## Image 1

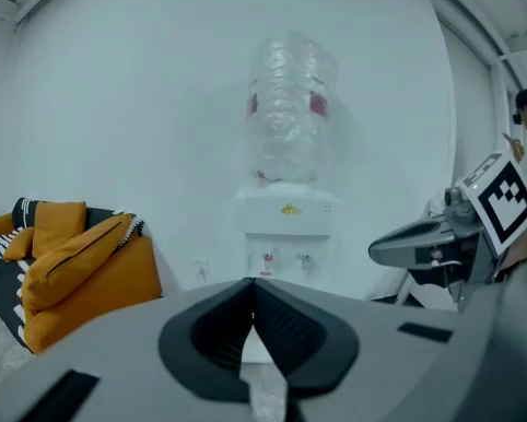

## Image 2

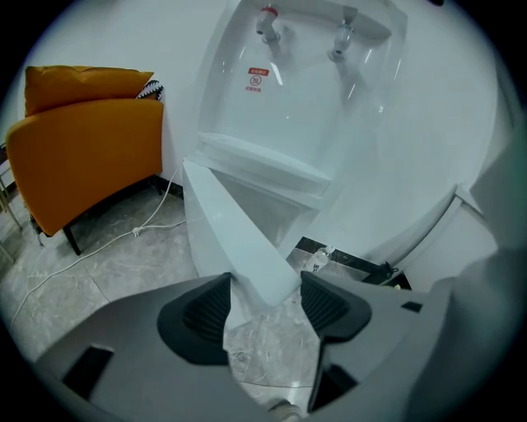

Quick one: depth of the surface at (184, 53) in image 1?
It's 49.0 centimeters away.

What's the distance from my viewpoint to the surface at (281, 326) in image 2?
It's roughly 34.7 centimeters from the lens.

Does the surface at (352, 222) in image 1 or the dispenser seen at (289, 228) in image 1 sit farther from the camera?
That's the surface at (352, 222) in image 1.

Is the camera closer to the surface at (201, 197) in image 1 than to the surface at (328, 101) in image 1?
nope

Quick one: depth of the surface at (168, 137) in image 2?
Depth: 48.8 centimeters.

